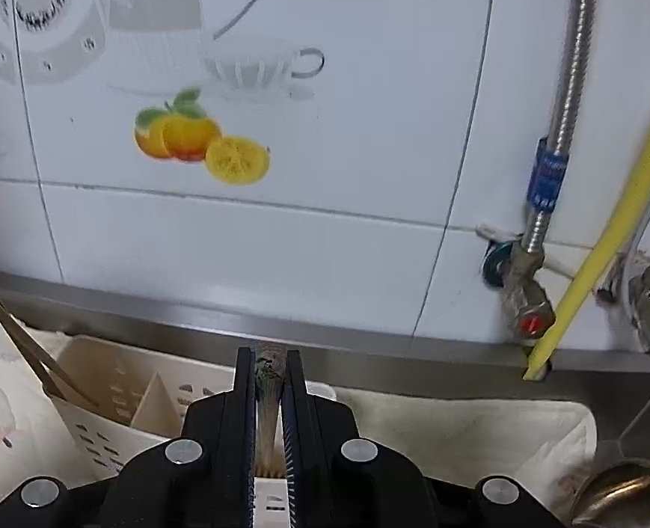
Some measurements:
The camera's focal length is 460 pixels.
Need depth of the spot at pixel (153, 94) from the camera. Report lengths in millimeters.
Around 284 mm.

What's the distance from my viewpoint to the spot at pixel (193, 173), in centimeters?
Maybe 31.9 cm.

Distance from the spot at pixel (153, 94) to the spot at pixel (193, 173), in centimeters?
It comes to 6.5 cm.

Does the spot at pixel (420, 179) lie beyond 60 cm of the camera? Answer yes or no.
no

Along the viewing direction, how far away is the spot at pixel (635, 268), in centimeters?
It's 31.5 cm away.

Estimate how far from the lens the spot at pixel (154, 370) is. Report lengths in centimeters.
The spot at pixel (154, 370) sits about 31.4 cm away.

